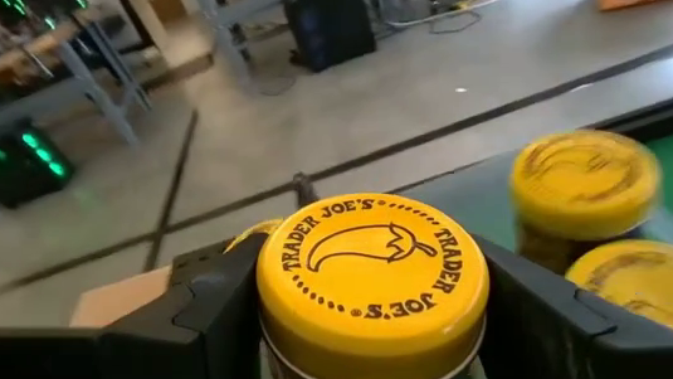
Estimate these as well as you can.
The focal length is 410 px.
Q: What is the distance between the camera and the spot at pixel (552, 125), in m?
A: roughly 1.56 m
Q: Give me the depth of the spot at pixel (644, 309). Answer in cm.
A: roughly 12 cm
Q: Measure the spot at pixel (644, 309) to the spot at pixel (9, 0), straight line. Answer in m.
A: roughly 3.45 m
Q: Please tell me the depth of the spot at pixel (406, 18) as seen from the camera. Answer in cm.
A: roughly 272 cm
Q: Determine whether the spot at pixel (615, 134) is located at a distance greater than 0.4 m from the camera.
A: no
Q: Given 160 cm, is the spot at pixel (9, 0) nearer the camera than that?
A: no
